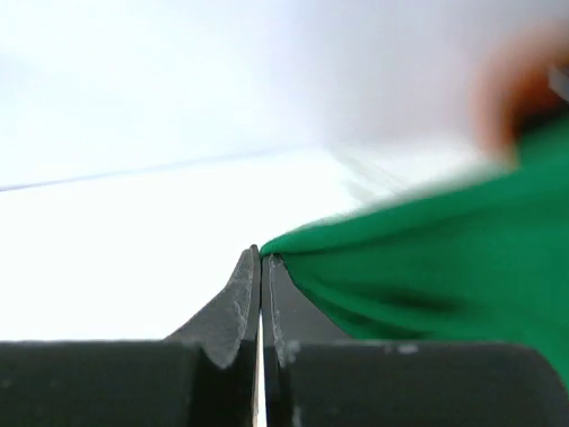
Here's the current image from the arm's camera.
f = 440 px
### Which is nearer in depth, the spot at pixel [36, 297] or the spot at pixel [321, 79]?
the spot at pixel [321, 79]

### Would you say the spot at pixel [221, 238] is behind the spot at pixel [452, 86], depth-wise, from the camera's view?
yes

### Tell me the distance from the camera to the spot at pixel [271, 292].
about 0.11m

### Need depth of the spot at pixel [388, 164] from the camera.
about 0.60m

### If I'm looking through this camera, how far away is the spot at pixel [226, 212]?
about 0.68m

### What is the Euclidean distance between the spot at pixel [452, 86] and the spot at pixel [321, 79]?
about 0.13m

